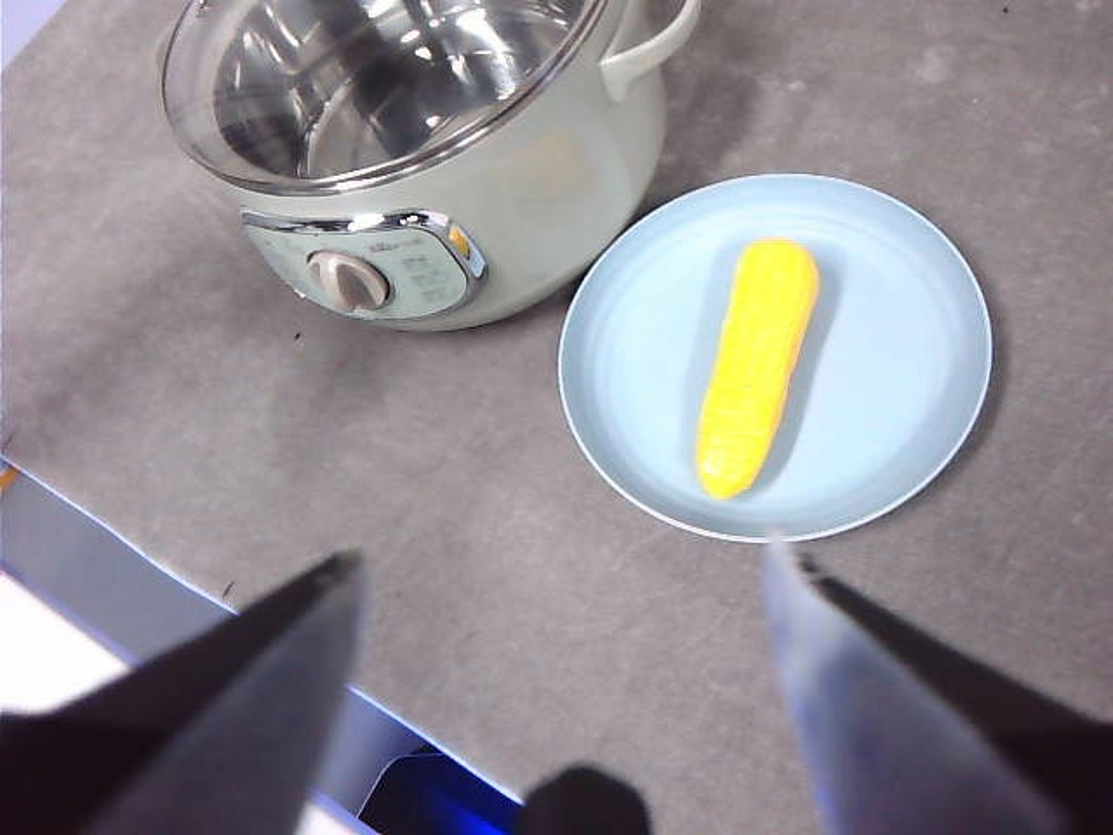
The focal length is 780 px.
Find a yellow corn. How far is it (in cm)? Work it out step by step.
Pixel: (774, 291)
Opposite edges: (724, 498), (786, 241)
Apparent span = sqrt((786 - 724)^2 + (498 - 241)^2) = 264 px
True span: about 12.8 cm
Distance = focal length * true span / apparent span = 780 * 12.8 / 264 = 37.8 cm
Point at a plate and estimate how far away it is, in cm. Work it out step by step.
Pixel: (891, 381)
Opposite edges: (560, 357), (990, 357)
Apparent span = 990 - 560 = 430 px
True span: about 19.9 cm
Distance = focal length * true span / apparent span = 780 * 19.9 / 430 = 36.1 cm
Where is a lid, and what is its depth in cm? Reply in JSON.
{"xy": [291, 96], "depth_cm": 45.2}
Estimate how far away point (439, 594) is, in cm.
39.0
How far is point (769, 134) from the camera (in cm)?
45.8
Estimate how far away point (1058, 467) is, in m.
0.34
